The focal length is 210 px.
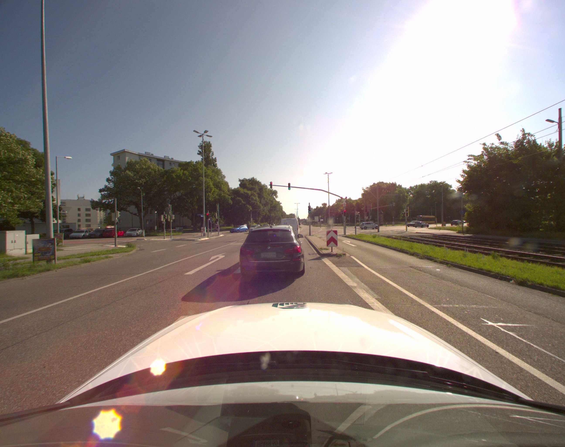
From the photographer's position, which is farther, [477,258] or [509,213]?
[509,213]

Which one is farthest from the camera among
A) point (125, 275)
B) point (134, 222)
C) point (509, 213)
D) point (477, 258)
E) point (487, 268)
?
point (134, 222)

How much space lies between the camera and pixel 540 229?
2102cm

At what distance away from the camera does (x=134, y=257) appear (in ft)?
37.7

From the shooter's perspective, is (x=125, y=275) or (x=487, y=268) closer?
(x=487, y=268)

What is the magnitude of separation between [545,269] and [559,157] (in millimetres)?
21929

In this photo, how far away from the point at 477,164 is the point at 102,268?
34940 mm

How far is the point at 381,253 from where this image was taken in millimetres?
10041

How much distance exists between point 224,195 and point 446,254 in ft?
164

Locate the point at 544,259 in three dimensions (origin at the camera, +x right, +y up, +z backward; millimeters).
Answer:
(11013, -1581, -9014)

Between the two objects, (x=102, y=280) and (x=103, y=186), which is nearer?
(x=102, y=280)

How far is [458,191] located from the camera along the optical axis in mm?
28407

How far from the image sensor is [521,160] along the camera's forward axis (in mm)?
19345

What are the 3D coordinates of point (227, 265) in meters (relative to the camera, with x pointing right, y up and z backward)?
(-2.19, -1.59, -7.85)

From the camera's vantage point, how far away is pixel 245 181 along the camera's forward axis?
222 ft

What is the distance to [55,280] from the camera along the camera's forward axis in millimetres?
6715

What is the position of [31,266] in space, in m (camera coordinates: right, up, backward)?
(-10.64, -1.83, -8.81)

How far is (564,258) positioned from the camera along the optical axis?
864 cm

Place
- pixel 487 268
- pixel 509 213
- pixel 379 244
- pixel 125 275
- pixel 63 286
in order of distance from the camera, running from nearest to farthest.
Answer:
pixel 63 286, pixel 487 268, pixel 125 275, pixel 379 244, pixel 509 213

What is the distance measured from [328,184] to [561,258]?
4759 centimetres

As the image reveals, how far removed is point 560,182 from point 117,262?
3277 centimetres

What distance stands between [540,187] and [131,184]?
69.7 meters

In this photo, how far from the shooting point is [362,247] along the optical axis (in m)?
12.5
